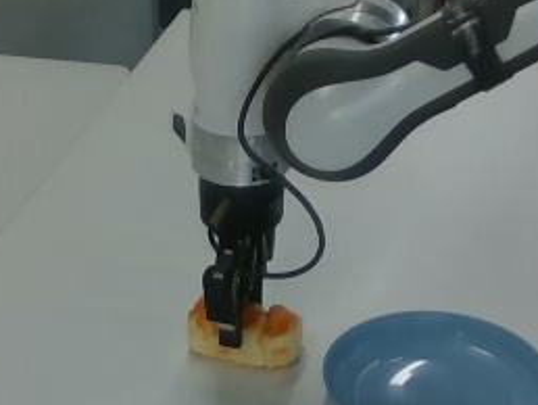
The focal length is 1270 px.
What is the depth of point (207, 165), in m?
1.065
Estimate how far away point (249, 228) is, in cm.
109.5
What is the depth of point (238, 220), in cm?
109.0
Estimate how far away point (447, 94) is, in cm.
89.3
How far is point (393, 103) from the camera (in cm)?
90.0
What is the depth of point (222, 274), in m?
1.099
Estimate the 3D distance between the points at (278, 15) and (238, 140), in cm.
10.6
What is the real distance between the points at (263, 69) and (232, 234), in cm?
15.7
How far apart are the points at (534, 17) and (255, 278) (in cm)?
40.6
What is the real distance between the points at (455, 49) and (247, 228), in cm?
27.0
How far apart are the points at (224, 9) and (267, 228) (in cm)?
20.5
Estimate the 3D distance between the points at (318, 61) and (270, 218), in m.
0.209
